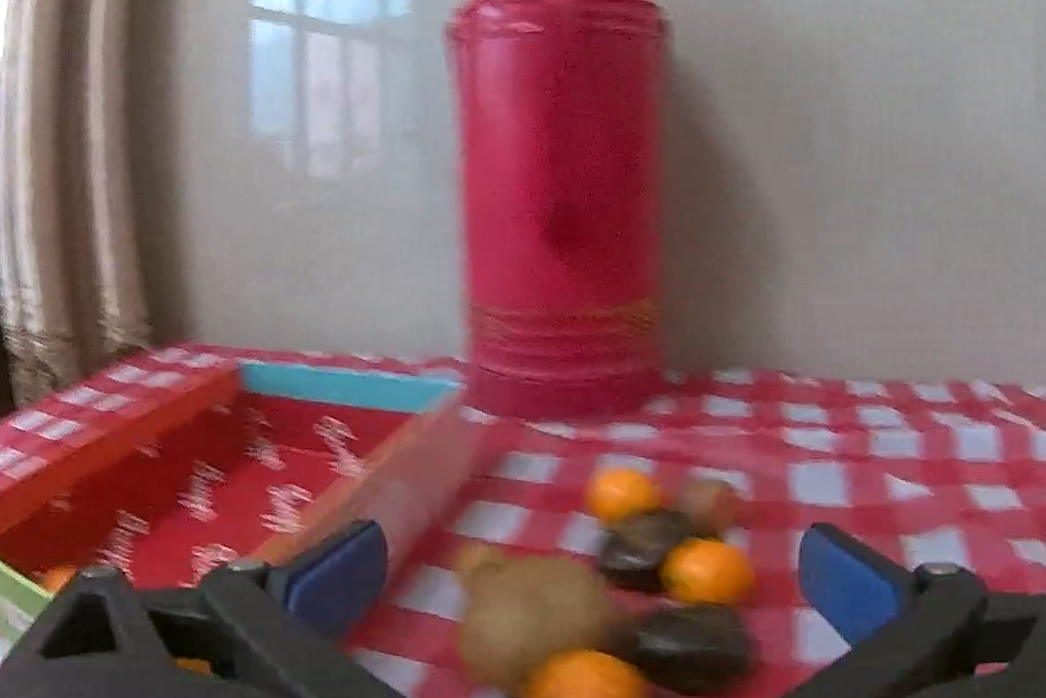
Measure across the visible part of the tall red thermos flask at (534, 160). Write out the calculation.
Physical span ~ 13.2 cm
Endpoints: (461, 160), (656, 160)
Apparent span = 656 - 461 = 195 px
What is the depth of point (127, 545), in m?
0.289
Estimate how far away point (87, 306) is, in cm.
62.9
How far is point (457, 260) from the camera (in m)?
0.612
